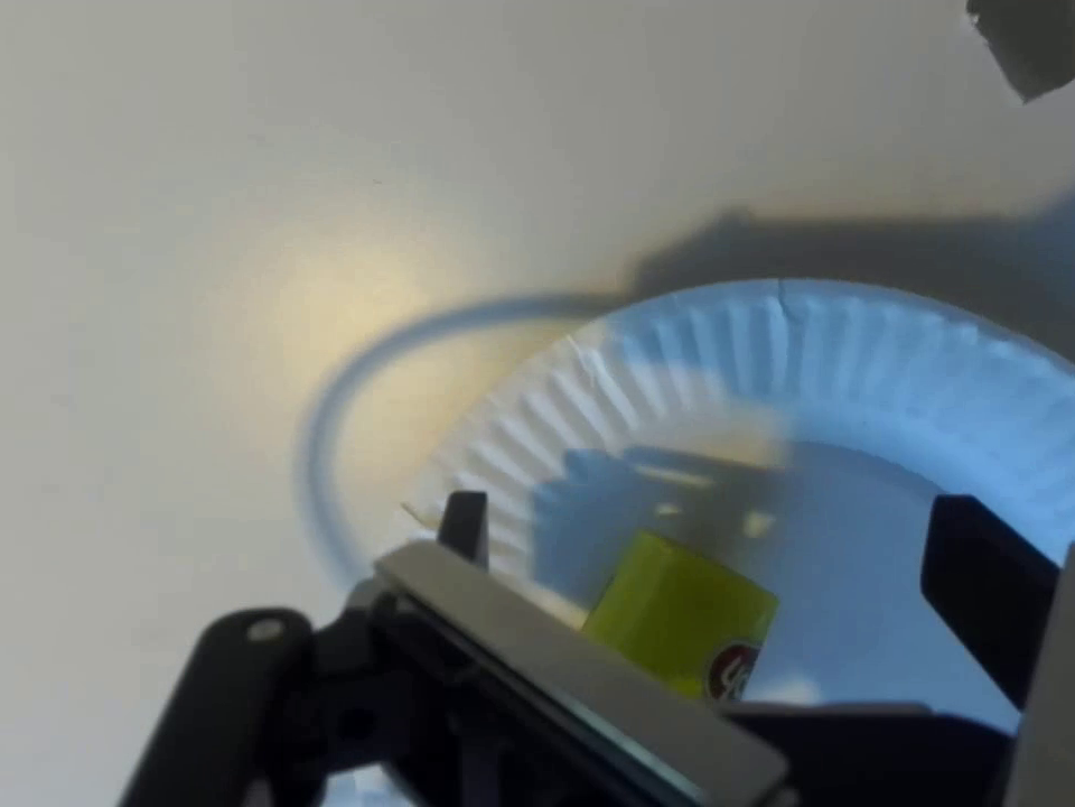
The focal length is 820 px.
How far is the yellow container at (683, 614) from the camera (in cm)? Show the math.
Physical size ≈ 3.6 cm
Edges: (613, 577), (755, 659)
Apparent size = sqrt((755 - 613)^2 + (659 - 577)^2) = 164 px
Distance from the camera = focal length * physical size / apparent size = 820 * 3.6 / 164 = 18.0 cm
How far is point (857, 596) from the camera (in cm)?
21.5
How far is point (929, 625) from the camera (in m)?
0.214
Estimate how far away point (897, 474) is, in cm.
21.0
